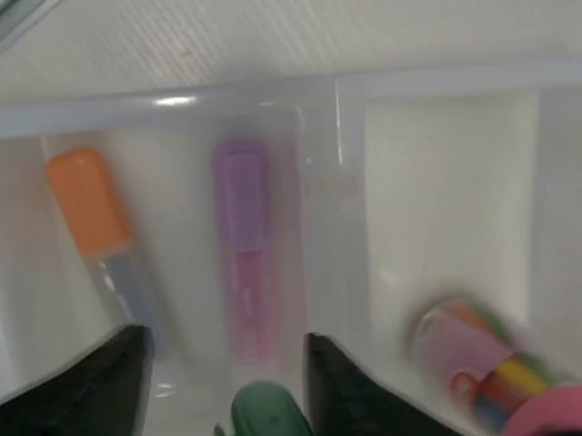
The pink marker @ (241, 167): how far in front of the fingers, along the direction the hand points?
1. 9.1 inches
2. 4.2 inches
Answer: 2
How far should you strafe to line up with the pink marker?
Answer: right: 0.1 inches
